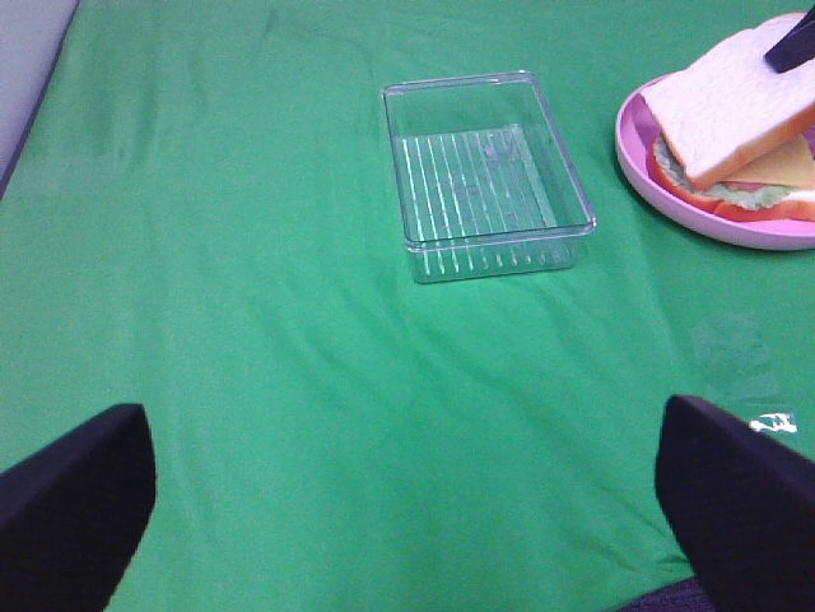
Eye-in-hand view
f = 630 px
the sandwich at column 731, row 152 fingertip range	434mm.
